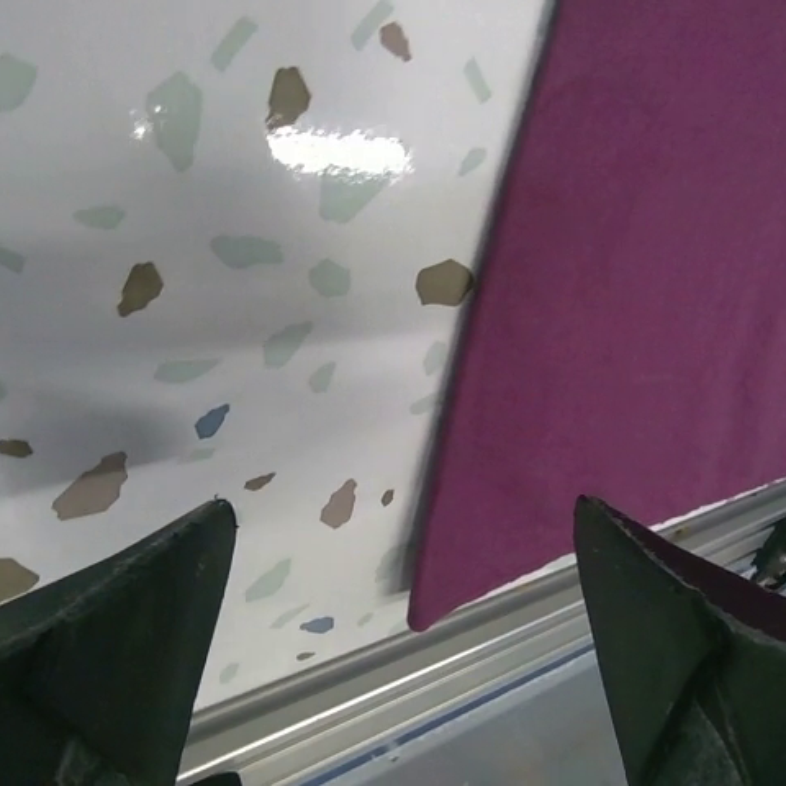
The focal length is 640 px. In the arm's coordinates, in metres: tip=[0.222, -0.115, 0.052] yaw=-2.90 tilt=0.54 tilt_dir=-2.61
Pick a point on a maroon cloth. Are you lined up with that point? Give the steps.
Maroon cloth: pixel (696, 331)
Where the gripper would land: (331, 399)
Error right in the picture ≈ 0.152 m
Error up in the picture ≈ -0.025 m, ignoring height (the point only appears above the landing spot because of the viewpoint)
Picture right, in the arm's axes = (cos(yaw), sin(yaw)) = (cos(-2.90), sin(-2.90)) = (-0.971, -0.239)
Picture up, in the arm's axes = (-sin(yaw), cos(yaw)) = (0.239, -0.971)
Move = error right * picture right + error up * picture up = 0.152 * (-0.971, -0.239) + (-0.025) * (0.239, -0.971) = (-0.154, -0.012) m
New position = tip + move = (0.222, -0.115) + (-0.154, -0.012) = (0.068, -0.127) m
Length of the move = sqrt((-0.154)^2 + (-0.012)^2) = 0.154 m
Lined up (within 0.02 m)? 0.154 >= 0.02, so no
